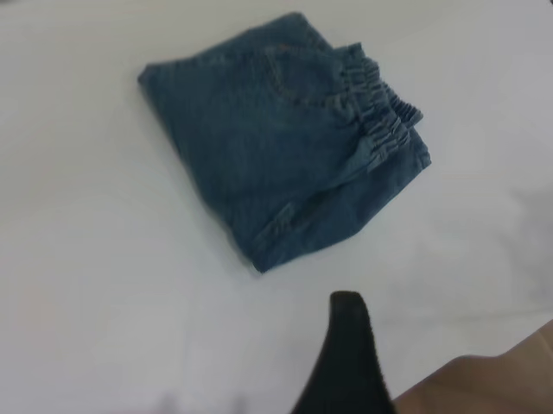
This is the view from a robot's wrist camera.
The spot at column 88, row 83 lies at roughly 58.0 centimetres from the camera.
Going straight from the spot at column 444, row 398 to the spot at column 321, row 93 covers 35.6 centimetres.
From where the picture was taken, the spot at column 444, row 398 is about 55.7 centimetres away.
